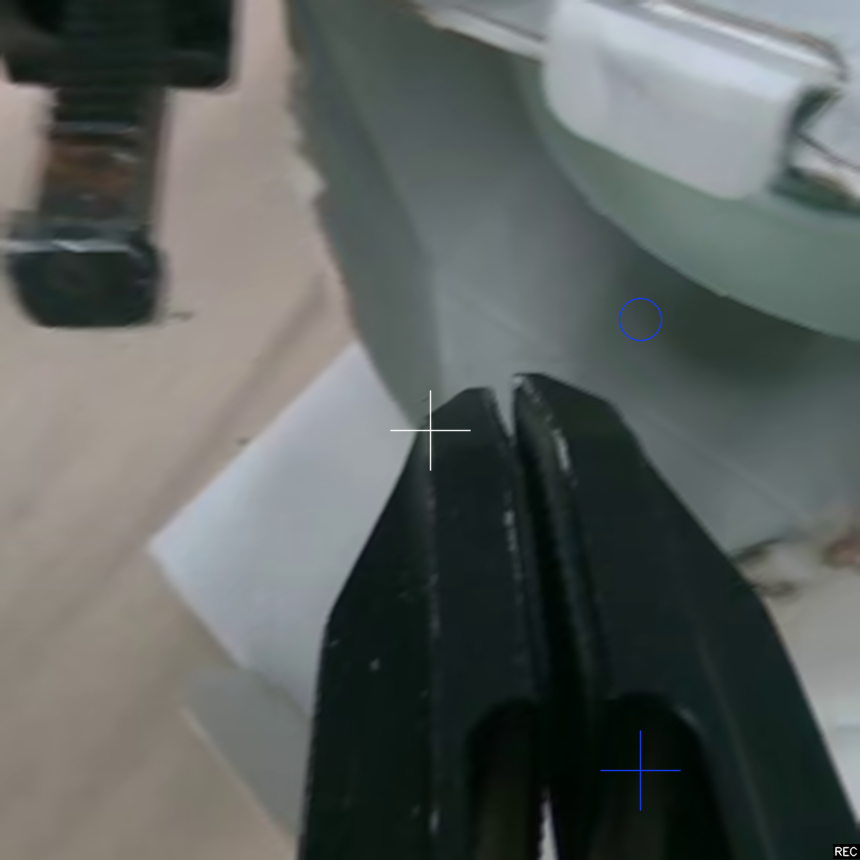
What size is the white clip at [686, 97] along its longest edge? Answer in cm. 2.9 cm
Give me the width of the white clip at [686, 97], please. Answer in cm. 1.9 cm
